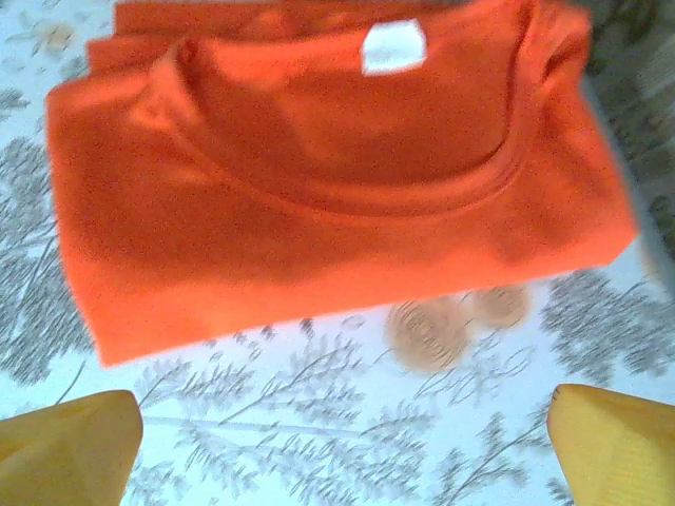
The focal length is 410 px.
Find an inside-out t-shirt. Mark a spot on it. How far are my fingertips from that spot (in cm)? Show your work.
Where the fingertips would meet: pixel (345, 409), depth ≈ 9.3 cm
Inside-out t-shirt: pixel (338, 179), depth ≈ 16.2 cm
Ahead = object depth - fingertip depth = 16.2 - 9.3 = 6.9 cm
Right of the fingertips ≈ -0.2 cm
Down from the fingertips ≈ -6.4 cm
Straight-line distance = √(ahead² + right² + down²) = √(6.9² + (-0.2)² + (-6.4)²) = 9.4 cm
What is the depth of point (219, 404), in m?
0.177
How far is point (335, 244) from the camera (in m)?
0.160
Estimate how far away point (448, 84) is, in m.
0.180
